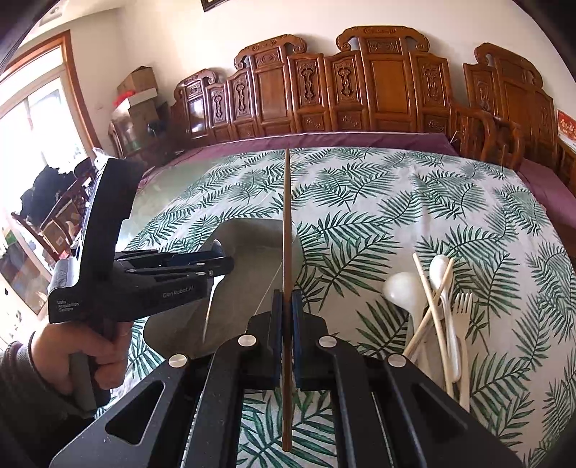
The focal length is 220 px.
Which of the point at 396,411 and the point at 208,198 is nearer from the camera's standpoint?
the point at 396,411

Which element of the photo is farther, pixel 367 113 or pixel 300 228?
pixel 367 113

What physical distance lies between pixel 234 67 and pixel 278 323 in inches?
66.84

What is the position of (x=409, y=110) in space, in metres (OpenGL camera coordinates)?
(0.644, 0.693, -0.876)

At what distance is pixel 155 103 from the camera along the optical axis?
1.505 meters

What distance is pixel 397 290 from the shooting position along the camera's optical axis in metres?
0.208

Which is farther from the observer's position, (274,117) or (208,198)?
(274,117)

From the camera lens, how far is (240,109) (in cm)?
130.6

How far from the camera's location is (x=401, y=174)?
1.373ft

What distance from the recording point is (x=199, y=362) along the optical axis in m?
0.072

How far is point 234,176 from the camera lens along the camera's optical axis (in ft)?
1.923

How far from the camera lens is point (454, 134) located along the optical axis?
2.393ft

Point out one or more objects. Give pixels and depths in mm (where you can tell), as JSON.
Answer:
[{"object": "long brown chopstick", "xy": [287, 216]}, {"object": "tray", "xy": [259, 238], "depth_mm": 317}, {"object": "fork", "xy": [463, 306], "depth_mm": 175}]

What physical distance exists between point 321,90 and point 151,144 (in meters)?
1.431

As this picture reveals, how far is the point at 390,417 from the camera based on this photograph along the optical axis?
0.051 meters

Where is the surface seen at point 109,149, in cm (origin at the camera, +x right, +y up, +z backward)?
(-168.0, 88.7, -145.9)

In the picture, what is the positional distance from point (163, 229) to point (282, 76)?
118.7 cm

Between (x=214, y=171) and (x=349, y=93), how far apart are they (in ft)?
2.887
